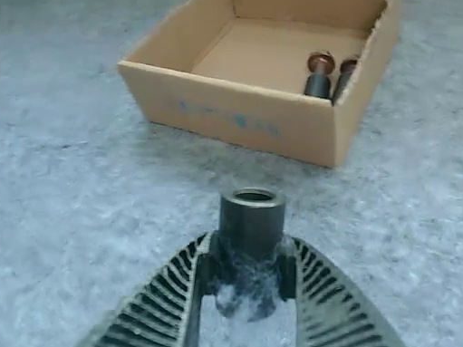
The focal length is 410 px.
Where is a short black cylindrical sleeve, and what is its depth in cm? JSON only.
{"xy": [254, 212], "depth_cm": 10.6}
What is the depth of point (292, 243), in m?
0.118
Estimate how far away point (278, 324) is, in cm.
19.0
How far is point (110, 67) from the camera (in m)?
0.361
